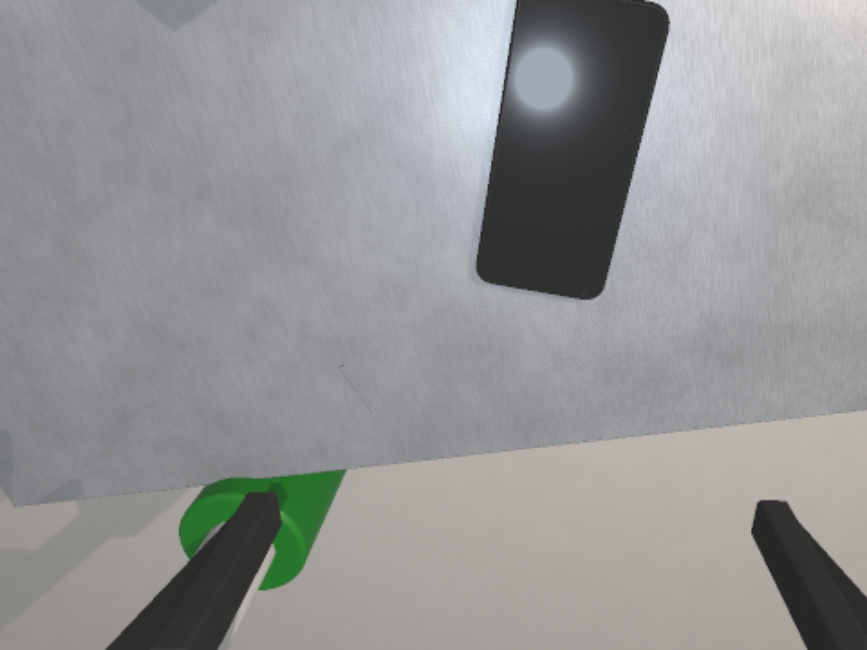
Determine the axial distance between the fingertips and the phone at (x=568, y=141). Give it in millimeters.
223 millimeters.
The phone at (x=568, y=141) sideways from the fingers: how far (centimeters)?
Right 2.5 centimeters.
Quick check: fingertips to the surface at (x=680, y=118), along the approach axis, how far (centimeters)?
23.0 centimeters.
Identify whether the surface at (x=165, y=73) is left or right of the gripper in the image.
Left.
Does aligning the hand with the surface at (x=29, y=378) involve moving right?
No.
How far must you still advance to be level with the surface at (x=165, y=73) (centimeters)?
23.5 centimeters.
